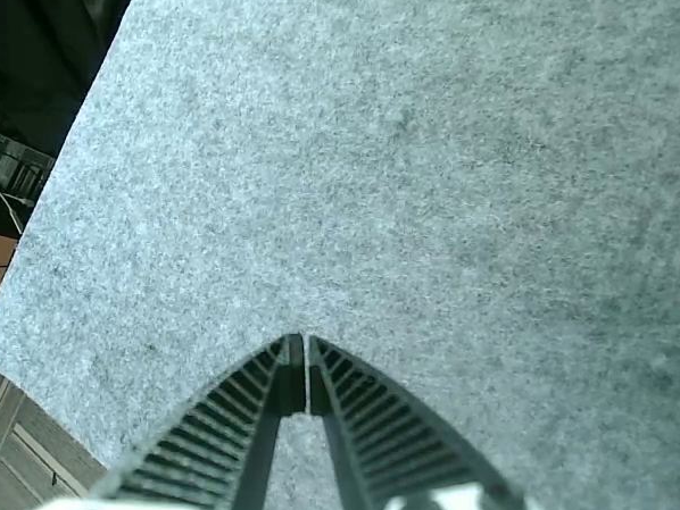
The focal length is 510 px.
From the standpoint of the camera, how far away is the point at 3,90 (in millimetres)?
682

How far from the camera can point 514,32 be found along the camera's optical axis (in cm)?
25.8

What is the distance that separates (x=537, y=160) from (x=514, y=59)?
0.054 m

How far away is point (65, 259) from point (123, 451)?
14.1 centimetres

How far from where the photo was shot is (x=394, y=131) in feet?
0.902

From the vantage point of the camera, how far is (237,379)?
0.370 feet

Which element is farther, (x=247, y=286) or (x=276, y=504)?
(x=247, y=286)

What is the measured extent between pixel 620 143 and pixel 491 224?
63 mm

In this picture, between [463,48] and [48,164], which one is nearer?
[463,48]

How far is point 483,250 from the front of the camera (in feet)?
0.799

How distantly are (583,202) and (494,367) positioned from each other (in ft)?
0.273

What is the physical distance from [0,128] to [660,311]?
146.9 cm

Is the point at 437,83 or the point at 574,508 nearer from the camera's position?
the point at 574,508

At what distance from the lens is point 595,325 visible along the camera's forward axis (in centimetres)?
21.8

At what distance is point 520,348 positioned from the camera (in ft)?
0.749

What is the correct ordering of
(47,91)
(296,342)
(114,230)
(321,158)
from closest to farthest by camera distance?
(296,342)
(321,158)
(114,230)
(47,91)

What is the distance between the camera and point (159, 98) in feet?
1.158

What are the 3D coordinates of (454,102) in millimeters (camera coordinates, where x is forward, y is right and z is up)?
(264, 58, 78)

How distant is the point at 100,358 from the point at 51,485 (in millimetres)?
1074

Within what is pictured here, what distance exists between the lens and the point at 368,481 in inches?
3.26

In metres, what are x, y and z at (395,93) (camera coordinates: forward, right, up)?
(0.279, 0.030, 0.087)

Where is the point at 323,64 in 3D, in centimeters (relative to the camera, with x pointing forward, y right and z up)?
(30.3, -1.0, 11.2)

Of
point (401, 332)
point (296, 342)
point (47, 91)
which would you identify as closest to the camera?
point (296, 342)
